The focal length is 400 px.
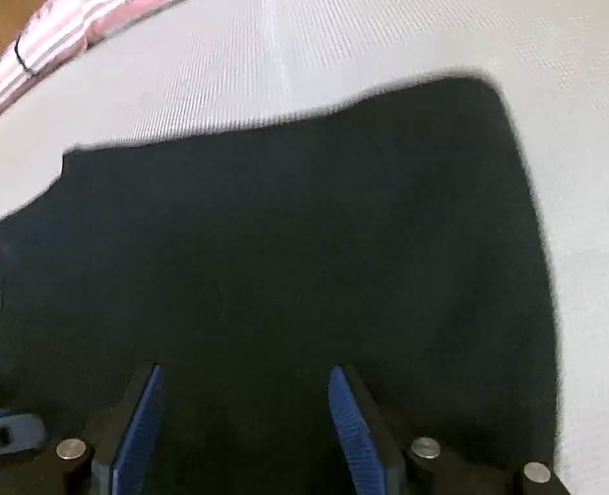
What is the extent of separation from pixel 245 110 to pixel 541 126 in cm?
16.9

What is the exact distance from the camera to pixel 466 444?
113 millimetres

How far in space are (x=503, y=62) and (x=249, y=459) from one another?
22.9 centimetres

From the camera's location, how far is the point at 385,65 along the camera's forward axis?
21.1 cm

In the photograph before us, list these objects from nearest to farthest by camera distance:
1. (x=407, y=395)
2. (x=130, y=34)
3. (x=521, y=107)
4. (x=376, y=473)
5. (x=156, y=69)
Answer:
(x=376, y=473) → (x=407, y=395) → (x=521, y=107) → (x=156, y=69) → (x=130, y=34)

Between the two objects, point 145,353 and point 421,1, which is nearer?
point 145,353

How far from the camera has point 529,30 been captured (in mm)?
188

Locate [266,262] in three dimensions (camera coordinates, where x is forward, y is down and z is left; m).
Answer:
(0.172, 0.007, 0.016)

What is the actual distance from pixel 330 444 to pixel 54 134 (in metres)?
0.382

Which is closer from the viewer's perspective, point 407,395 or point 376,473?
point 376,473

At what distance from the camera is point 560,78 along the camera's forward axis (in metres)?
0.167

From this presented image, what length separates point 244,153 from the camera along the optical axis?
0.207 metres

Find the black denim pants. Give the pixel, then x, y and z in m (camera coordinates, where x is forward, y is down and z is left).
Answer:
(249, 297), at (0.168, 0.021, 0.023)

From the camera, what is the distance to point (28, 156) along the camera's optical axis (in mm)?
347

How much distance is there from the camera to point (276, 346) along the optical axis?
15.4cm

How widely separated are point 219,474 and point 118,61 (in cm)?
39.2

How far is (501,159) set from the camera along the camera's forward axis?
154 millimetres

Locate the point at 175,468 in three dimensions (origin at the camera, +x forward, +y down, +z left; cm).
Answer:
(14.1, 9.2, 5.1)
